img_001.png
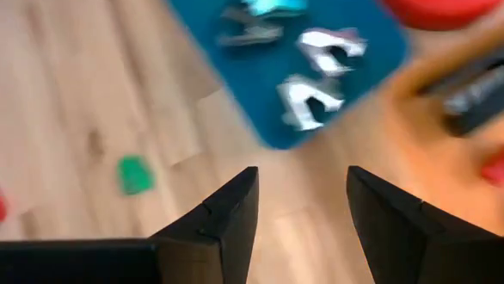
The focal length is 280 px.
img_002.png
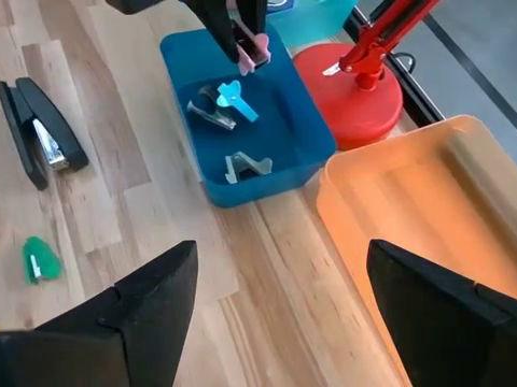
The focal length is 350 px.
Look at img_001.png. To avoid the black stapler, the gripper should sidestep left.
